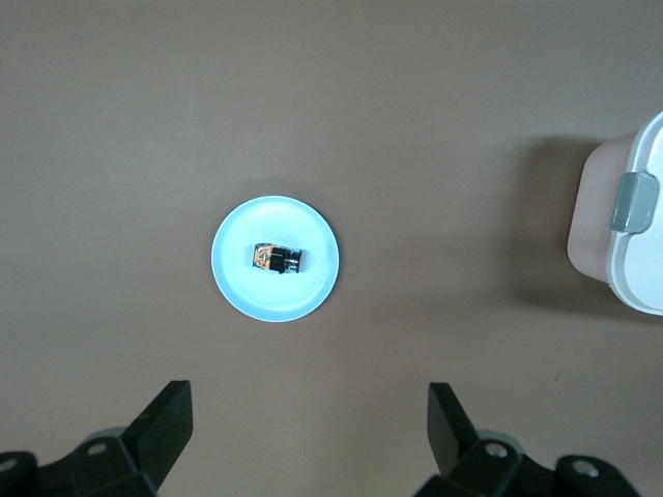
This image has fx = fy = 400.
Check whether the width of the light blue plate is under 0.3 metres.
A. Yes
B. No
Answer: A. Yes
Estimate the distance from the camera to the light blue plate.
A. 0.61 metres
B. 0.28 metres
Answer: A. 0.61 metres
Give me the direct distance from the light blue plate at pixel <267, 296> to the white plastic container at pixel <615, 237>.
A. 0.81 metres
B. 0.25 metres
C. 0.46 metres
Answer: C. 0.46 metres
